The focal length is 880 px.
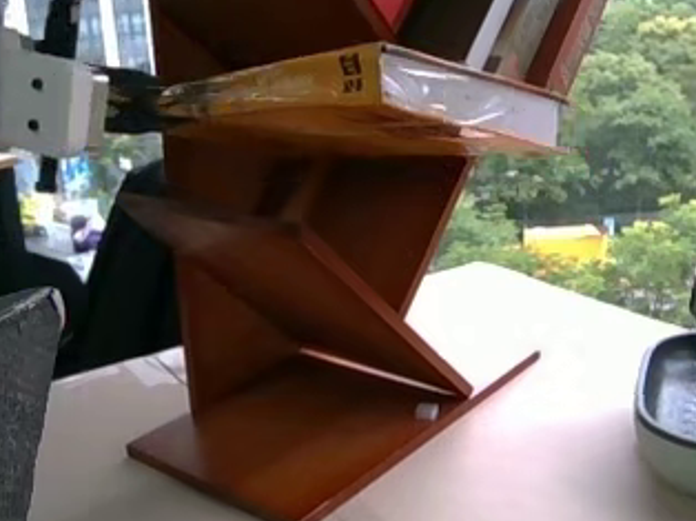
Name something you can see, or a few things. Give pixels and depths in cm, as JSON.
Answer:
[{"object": "book", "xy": [357, 94], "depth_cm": 34.2}]

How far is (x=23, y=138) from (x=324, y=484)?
0.260 meters

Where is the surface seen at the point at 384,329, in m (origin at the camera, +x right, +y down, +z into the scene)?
(0.022, 0.043, 0.554)

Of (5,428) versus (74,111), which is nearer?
(5,428)

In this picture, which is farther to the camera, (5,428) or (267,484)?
(267,484)

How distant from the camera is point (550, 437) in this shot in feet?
1.853

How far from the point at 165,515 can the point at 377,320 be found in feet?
0.559

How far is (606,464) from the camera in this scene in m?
0.533

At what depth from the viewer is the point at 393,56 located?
1.100 feet

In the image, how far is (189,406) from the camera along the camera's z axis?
628mm

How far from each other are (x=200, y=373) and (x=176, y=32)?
0.232m

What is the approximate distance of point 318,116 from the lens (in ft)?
1.310

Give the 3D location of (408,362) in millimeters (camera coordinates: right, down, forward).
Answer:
(40, 69, 602)

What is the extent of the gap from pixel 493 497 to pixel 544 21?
27.3 cm

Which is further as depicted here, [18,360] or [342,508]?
[342,508]

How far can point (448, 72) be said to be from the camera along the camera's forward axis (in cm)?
36.6

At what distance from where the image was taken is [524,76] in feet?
1.643

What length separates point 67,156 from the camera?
42.2 centimetres
